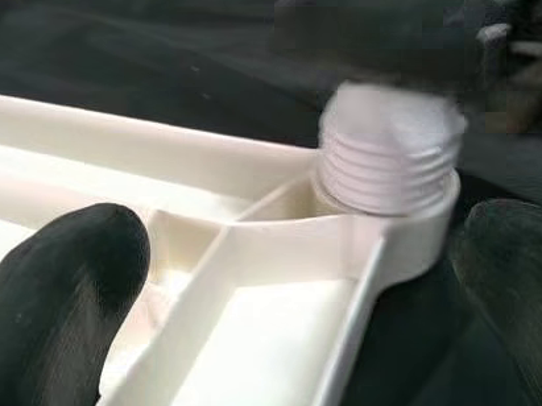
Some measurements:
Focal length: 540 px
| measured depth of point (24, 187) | 24.9 centimetres |
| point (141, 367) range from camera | 17.7 centimetres |
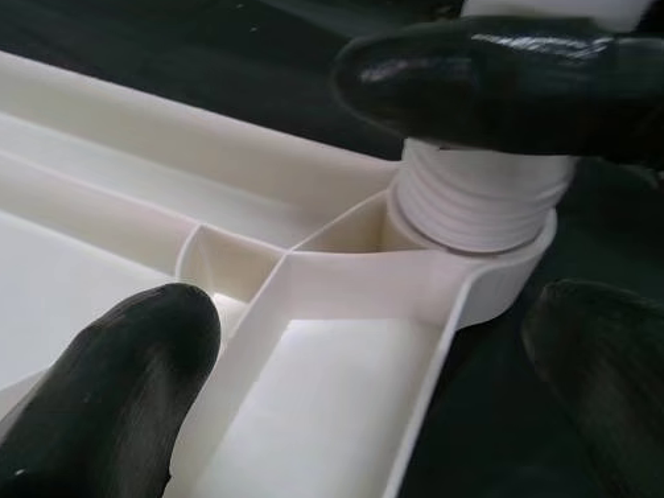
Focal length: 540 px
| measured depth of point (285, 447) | 16.5 centimetres |
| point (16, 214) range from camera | 23.5 centimetres |
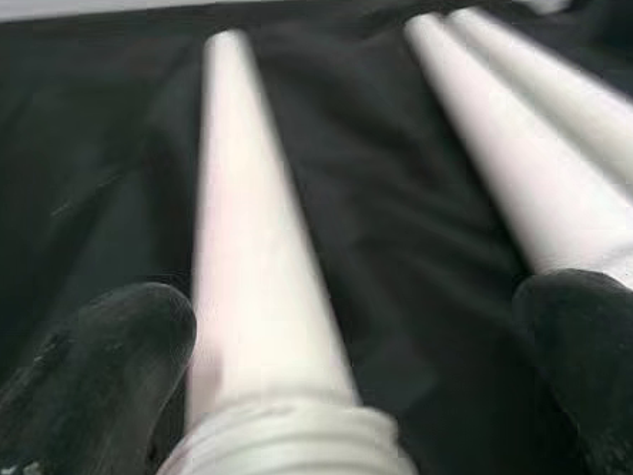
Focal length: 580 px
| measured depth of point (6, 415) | 6.1 centimetres |
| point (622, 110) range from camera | 24.2 centimetres |
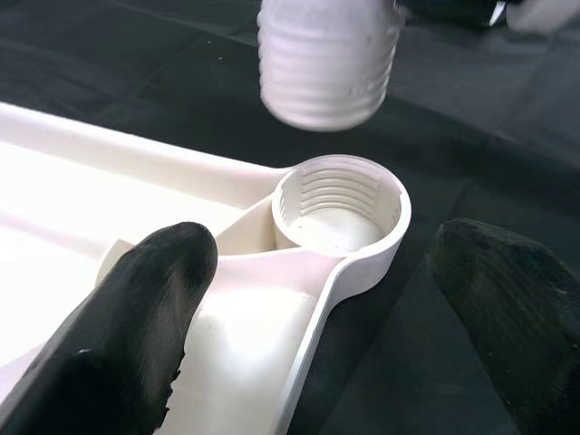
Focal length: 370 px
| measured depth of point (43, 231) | 19.1 centimetres |
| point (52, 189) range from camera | 21.3 centimetres |
